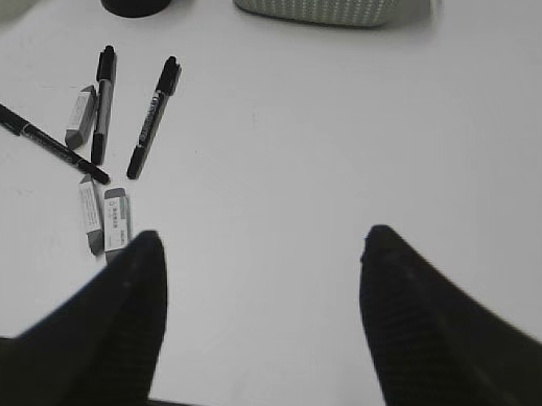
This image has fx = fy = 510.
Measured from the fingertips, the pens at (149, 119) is 0.32 metres away.
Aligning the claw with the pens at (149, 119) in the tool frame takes 0.09 metres to the left and 0.07 metres down.
